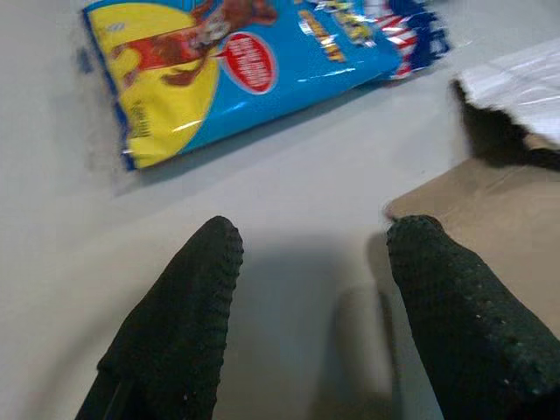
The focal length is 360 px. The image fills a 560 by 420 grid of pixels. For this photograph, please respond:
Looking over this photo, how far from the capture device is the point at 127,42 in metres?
0.130

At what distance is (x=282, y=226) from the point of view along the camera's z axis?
12.4cm

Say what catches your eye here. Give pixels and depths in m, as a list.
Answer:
- packet (254,70): 0.127 m

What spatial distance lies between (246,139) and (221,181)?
0.023m

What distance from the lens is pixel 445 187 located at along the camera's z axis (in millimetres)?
129

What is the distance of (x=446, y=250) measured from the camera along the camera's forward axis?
75 mm

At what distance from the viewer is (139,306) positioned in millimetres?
67

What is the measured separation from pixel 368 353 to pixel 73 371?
8.2 cm

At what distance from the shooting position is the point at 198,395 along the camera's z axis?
0.220 feet

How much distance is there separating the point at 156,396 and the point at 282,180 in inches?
3.55

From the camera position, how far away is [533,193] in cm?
12.3

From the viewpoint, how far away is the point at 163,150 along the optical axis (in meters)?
0.113

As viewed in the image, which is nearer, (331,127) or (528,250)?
(528,250)

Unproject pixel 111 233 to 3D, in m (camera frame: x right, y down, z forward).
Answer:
(-0.060, 0.007, 0.122)

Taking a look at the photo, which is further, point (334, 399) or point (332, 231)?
point (332, 231)

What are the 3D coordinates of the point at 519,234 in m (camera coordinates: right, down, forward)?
(0.075, 0.007, 0.115)

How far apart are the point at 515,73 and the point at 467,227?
0.091 metres

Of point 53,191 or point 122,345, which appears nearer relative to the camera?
point 122,345
